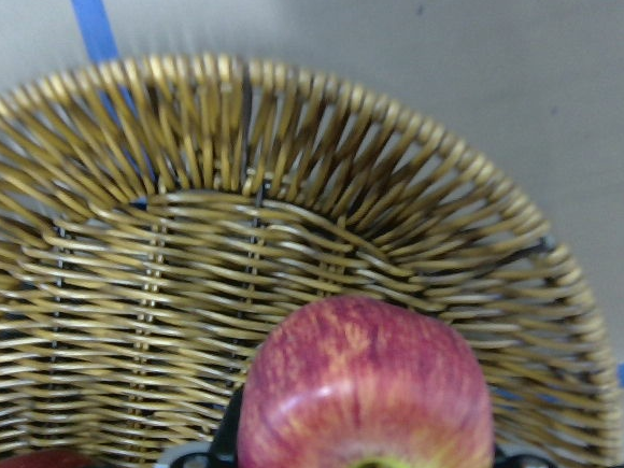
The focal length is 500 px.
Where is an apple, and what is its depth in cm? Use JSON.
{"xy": [367, 415], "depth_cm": 10.4}
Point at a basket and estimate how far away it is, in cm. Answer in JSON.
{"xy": [146, 208], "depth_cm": 16.8}
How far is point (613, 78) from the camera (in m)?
0.163
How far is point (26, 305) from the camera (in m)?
0.173
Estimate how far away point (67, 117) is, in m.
0.136
